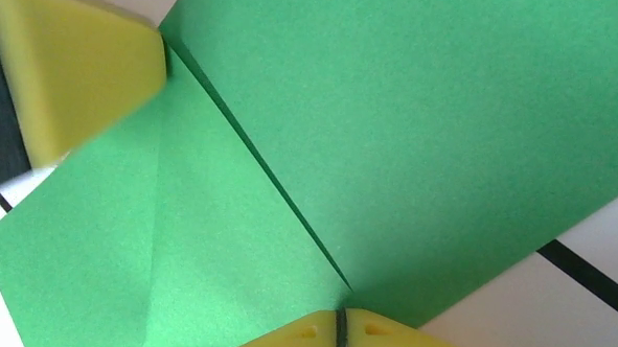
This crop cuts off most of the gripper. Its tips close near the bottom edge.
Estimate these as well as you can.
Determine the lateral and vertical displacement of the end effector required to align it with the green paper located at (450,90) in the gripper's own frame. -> Right 2.0 cm / up 5.3 cm.
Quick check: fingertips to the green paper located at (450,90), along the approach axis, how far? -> 1.1 cm.
